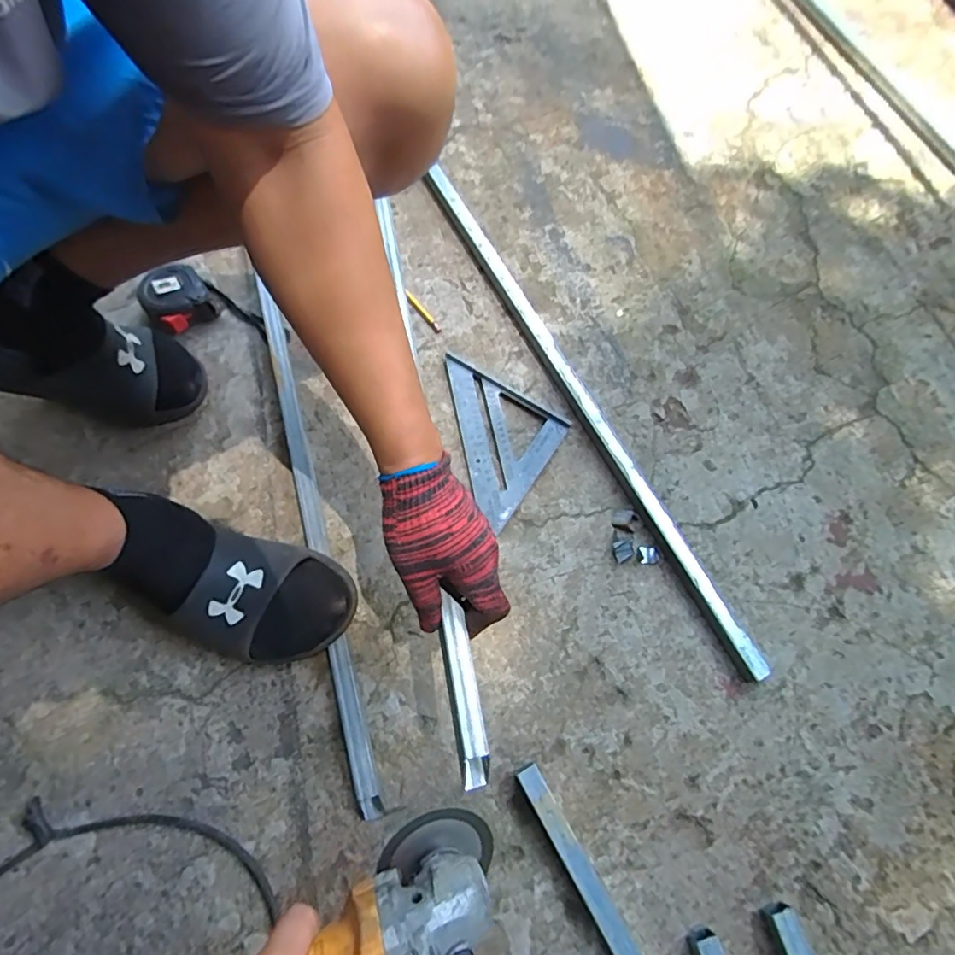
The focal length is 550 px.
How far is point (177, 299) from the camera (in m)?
0.652
